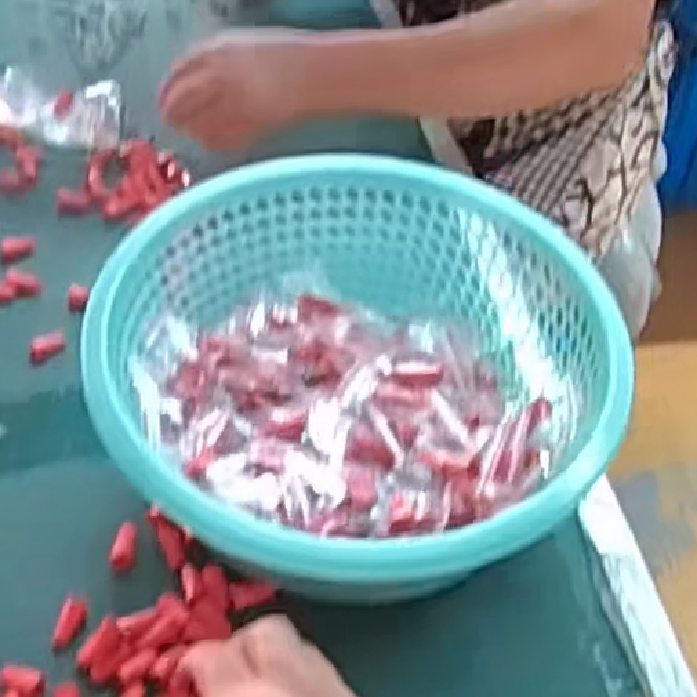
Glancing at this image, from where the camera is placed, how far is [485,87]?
31.65 inches

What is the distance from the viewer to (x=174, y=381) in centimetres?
57.2

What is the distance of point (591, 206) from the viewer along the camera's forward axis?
1.026 m

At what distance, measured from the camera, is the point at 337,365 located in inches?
22.83

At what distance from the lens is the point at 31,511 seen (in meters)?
0.579

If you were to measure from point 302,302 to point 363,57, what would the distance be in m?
0.238

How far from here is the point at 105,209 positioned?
0.769 m

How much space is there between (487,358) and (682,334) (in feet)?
4.040

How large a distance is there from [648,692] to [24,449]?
14.46 inches

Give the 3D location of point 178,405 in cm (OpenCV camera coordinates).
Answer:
(-9.1, 3.1, 56.8)

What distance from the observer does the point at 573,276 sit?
0.577 meters

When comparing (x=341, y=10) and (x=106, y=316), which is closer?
(x=106, y=316)

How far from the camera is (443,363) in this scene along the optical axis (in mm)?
604

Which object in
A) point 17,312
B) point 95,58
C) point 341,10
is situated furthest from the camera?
point 341,10

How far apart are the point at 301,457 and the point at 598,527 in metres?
0.176

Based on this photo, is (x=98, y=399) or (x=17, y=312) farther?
(x=17, y=312)

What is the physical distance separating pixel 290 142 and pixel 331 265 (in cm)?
18.8

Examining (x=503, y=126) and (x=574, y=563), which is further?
(x=503, y=126)

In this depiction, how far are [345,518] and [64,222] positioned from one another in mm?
370

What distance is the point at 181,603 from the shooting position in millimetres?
536

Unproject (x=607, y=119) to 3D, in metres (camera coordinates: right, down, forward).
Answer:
(0.247, -0.218, 1.004)

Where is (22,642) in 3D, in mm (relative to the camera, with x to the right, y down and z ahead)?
(-161, 146, 522)

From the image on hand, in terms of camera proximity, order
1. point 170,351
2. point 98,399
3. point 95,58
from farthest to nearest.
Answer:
point 95,58, point 170,351, point 98,399
